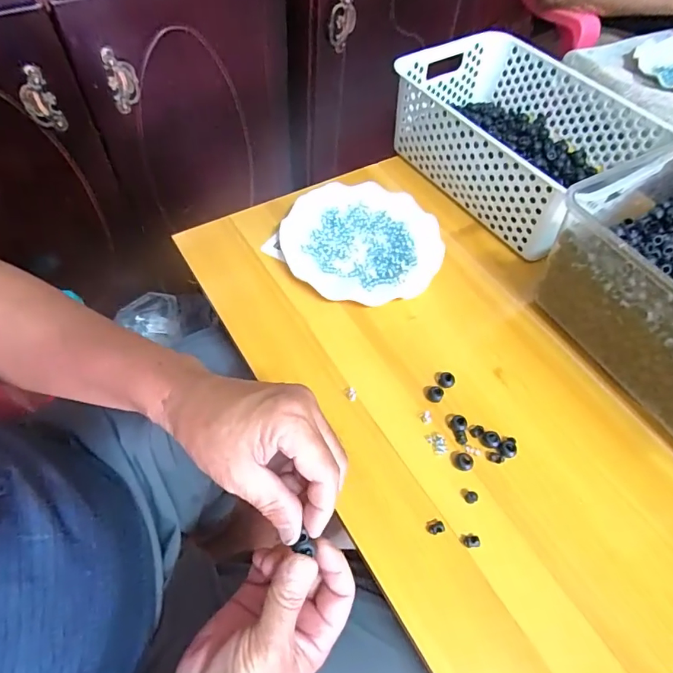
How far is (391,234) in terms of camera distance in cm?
55.2

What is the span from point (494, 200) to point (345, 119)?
1.492 feet

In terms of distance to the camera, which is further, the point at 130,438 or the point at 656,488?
the point at 130,438

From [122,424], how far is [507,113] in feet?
2.178

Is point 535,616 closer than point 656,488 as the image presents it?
Yes

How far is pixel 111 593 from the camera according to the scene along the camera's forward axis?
0.300m

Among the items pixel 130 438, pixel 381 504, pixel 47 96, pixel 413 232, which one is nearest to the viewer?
pixel 381 504

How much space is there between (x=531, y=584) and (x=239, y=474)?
25.2 cm

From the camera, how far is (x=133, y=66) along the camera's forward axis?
2.143ft

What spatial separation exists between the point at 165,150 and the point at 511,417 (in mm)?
793

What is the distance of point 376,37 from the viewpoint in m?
0.777

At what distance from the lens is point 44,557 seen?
26.2 cm

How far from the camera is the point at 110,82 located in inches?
25.64

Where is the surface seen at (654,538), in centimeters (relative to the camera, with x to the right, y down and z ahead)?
(26.8, 17.0, 38.5)

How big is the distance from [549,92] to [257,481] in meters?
0.640

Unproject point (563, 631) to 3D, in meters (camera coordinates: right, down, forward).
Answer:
(0.167, 0.218, 0.335)

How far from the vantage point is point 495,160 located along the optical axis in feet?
1.670

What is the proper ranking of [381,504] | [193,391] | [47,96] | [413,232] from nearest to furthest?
[193,391] < [381,504] < [413,232] < [47,96]

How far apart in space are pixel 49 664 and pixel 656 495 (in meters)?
0.471

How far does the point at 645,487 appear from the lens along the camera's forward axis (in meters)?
0.407

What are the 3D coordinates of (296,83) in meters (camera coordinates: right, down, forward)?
(-0.073, -0.457, 0.829)

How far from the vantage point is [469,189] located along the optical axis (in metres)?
0.562

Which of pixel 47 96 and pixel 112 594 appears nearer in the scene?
pixel 112 594
